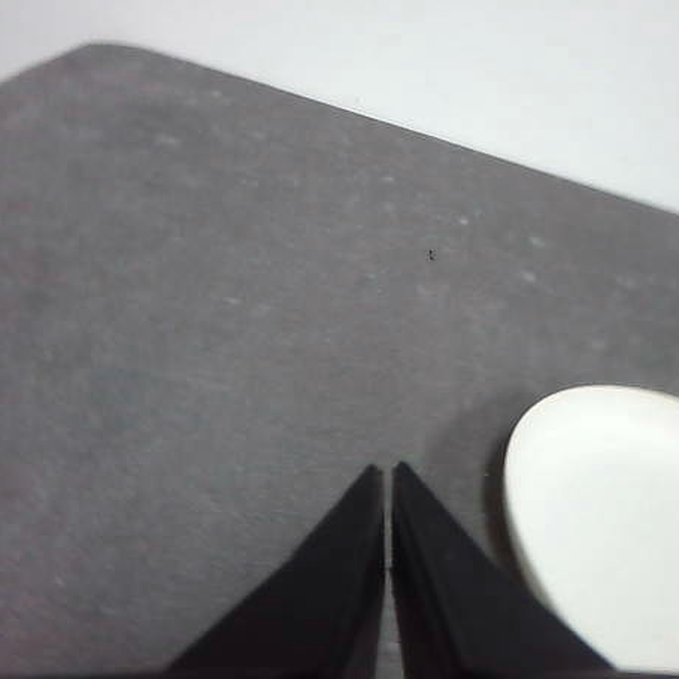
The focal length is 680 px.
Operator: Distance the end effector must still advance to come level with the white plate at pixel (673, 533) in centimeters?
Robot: 15.9 centimetres
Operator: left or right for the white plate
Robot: Right
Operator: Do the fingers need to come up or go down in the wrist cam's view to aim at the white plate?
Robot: Down
